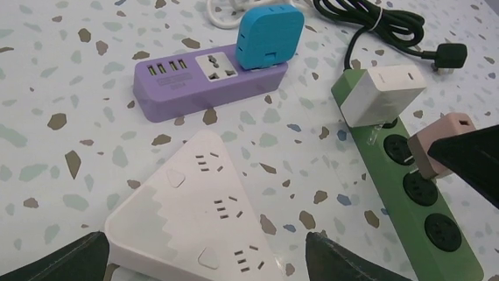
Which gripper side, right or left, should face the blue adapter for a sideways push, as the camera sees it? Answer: Right
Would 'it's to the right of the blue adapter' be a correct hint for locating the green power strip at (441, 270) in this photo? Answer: Yes
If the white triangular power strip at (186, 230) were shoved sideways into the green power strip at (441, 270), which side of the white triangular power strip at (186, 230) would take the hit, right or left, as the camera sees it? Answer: Right
